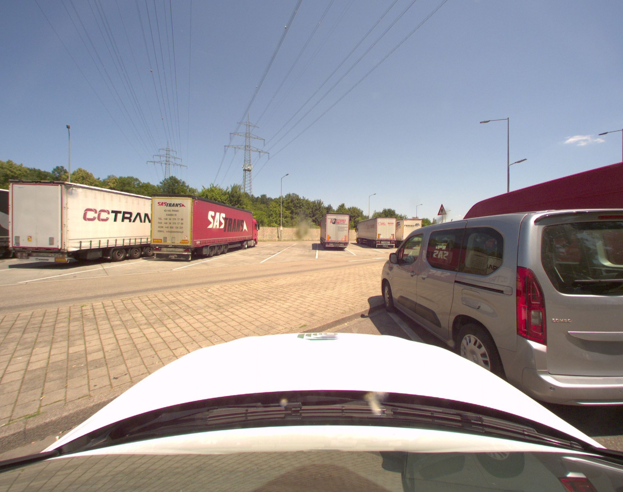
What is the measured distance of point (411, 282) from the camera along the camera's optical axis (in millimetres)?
3930

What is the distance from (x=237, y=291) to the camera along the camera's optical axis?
655 cm

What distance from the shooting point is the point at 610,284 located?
6.43 feet

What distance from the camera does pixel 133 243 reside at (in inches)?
623

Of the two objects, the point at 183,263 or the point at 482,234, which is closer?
the point at 482,234

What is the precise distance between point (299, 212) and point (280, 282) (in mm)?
49212

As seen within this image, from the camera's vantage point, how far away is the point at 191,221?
15.0 m

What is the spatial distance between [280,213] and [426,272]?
50.2 meters

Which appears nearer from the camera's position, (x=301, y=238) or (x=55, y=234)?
(x=55, y=234)

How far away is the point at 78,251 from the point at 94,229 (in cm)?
134

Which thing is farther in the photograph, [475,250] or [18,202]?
[18,202]

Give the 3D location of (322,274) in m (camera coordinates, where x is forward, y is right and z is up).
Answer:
(9.45, 0.42, -1.05)

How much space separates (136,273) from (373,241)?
2811 centimetres

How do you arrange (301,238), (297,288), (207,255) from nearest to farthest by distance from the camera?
(297,288)
(207,255)
(301,238)

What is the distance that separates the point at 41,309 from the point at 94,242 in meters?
9.61

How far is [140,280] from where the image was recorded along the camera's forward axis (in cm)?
925

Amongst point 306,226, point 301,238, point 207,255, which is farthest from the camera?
point 306,226

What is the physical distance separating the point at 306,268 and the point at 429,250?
915 cm

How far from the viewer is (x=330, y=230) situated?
2665 centimetres

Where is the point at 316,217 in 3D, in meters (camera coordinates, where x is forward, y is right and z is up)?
(58.96, 1.25, 6.68)

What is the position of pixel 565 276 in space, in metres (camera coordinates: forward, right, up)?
(2.06, 2.10, -0.24)

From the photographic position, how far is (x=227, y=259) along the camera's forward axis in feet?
55.9

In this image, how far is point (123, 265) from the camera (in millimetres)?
13714
